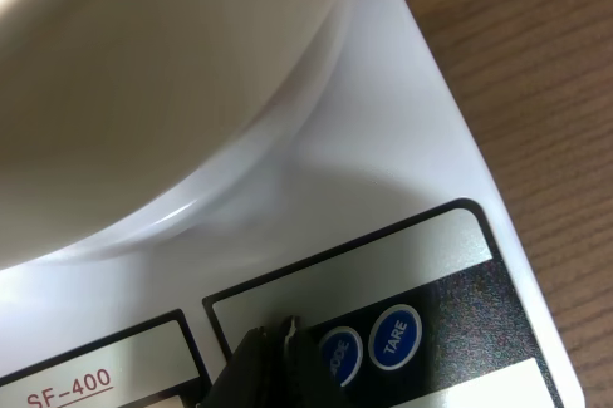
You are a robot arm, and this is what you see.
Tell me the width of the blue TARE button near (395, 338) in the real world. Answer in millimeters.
About 14 mm across.
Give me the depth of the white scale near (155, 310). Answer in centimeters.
The white scale near (155, 310) sits about 9.7 cm away.
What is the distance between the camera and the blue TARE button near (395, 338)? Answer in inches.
Around 3.6 in.
